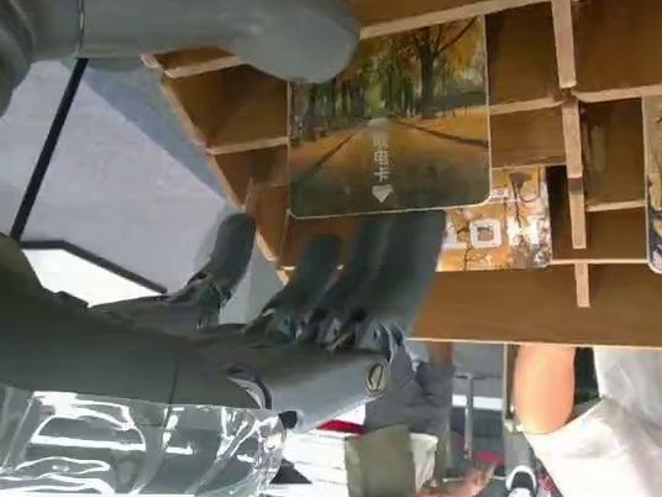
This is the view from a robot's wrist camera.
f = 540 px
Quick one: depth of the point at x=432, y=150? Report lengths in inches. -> Approximately 5.0 inches
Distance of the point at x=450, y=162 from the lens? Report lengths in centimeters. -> Approximately 12.4 centimeters
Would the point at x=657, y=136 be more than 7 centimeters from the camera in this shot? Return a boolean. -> True
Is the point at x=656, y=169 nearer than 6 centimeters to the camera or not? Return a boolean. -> False
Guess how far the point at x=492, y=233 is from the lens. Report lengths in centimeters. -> Approximately 15.4 centimeters
